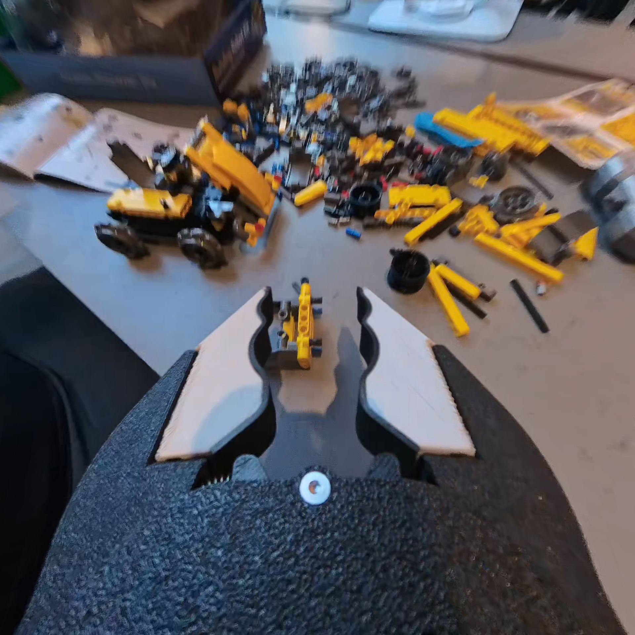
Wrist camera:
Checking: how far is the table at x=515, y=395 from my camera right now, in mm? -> 181mm
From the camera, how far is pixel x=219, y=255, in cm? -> 23.3cm
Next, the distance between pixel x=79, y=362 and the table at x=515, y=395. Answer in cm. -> 43.0cm
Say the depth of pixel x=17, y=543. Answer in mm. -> 199mm
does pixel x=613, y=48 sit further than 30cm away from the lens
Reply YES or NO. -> YES
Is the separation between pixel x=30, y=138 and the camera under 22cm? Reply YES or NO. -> NO
